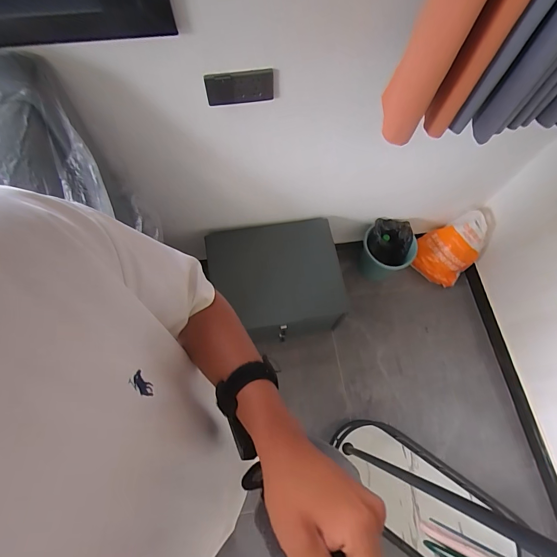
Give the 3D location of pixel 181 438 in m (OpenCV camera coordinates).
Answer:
(-0.091, 0.151, 0.321)

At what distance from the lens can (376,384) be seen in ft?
5.007

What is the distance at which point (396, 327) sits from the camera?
1.620 metres

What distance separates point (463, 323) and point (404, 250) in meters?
0.469

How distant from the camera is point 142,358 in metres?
0.282

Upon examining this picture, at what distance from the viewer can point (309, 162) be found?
1102 mm

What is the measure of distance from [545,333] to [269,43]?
1445 mm

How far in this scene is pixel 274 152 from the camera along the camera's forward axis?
3.361ft

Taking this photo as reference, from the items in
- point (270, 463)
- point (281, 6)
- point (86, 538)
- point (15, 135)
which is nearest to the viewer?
point (86, 538)

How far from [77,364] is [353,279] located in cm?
157.6

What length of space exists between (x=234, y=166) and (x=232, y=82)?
0.303 m

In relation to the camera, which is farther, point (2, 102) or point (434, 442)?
point (434, 442)

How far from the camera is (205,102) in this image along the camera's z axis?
0.812m

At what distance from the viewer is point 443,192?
131.6 centimetres

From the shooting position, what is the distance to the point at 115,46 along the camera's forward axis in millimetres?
645

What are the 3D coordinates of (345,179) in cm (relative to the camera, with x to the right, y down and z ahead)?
(23.3, -34.5, 118.8)

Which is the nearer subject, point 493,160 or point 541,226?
point 493,160

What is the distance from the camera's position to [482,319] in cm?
162.0

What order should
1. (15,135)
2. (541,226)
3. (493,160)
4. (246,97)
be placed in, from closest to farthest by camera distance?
(15,135) → (246,97) → (493,160) → (541,226)

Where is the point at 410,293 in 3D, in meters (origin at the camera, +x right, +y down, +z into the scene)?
(0.643, 0.075, 1.664)

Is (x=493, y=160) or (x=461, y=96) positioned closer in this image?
(x=461, y=96)

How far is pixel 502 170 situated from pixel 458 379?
0.921 meters

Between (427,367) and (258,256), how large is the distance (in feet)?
3.009
